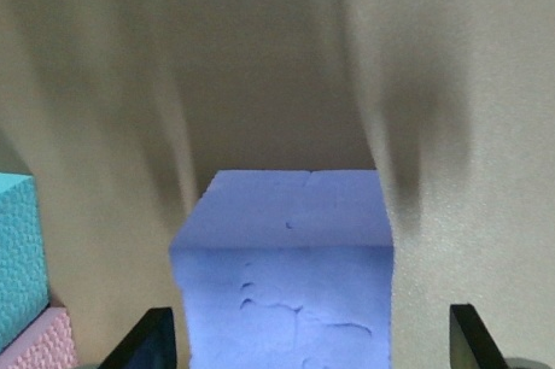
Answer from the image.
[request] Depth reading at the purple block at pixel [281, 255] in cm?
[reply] 12.7
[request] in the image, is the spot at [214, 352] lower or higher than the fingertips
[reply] lower
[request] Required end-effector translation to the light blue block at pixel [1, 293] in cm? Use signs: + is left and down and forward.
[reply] [11.7, -0.2, 1.0]
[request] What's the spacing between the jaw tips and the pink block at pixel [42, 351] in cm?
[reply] 11.7
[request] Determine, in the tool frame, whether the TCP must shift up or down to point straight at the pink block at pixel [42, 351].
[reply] down
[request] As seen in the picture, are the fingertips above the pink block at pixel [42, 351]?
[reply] yes
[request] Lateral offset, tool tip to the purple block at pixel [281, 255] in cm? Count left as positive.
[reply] 0.6
